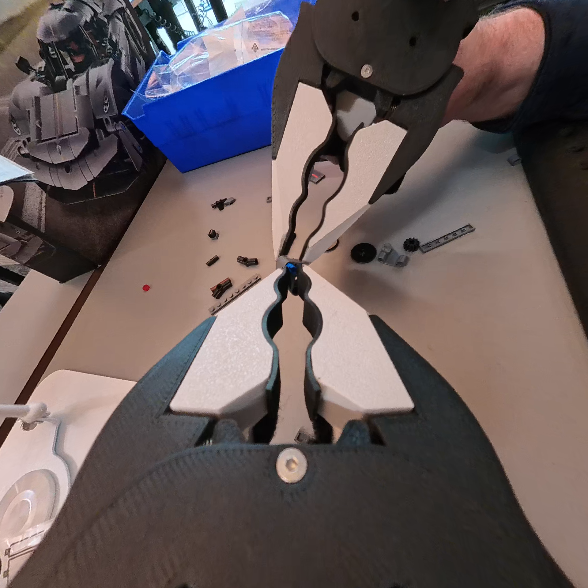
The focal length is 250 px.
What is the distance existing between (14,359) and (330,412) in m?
0.449

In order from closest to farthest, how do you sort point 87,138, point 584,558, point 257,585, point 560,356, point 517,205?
point 257,585 → point 584,558 → point 560,356 → point 517,205 → point 87,138

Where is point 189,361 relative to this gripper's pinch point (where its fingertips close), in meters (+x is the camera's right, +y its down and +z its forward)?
(-0.032, 0.036, -0.076)

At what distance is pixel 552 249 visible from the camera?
0.195 m

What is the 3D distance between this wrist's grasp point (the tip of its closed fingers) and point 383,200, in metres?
0.173

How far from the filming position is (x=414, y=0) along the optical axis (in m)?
0.115

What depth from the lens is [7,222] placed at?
27.7cm

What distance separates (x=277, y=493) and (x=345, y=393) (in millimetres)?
29

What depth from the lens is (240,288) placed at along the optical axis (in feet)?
0.862

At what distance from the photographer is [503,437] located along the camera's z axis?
152mm

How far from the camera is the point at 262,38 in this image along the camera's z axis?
0.293 meters

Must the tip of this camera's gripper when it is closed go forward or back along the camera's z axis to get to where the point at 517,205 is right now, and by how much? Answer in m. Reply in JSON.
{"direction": "forward", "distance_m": 0.068}

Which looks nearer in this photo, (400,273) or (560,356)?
(560,356)

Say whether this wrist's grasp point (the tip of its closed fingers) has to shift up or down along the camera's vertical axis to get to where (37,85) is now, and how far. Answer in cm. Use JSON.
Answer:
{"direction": "up", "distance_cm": 22.6}

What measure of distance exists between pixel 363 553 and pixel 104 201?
0.466m

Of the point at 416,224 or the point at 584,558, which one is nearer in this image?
the point at 584,558

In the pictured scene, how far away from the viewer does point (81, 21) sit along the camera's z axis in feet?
1.058

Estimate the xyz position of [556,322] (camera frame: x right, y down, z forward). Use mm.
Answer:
(182, 19, 171)

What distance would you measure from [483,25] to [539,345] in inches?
8.44

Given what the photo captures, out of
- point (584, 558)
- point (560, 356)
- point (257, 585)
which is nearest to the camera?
point (257, 585)

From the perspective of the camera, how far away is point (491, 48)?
0.164m

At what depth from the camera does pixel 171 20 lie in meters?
2.071

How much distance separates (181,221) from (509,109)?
376 millimetres

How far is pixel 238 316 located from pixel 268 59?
335 mm

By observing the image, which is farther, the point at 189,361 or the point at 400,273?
the point at 400,273

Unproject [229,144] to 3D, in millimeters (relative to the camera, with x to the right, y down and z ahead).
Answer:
(-98, -227, 375)

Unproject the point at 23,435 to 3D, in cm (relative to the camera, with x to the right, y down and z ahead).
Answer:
(-27.4, 14.3, 25.0)
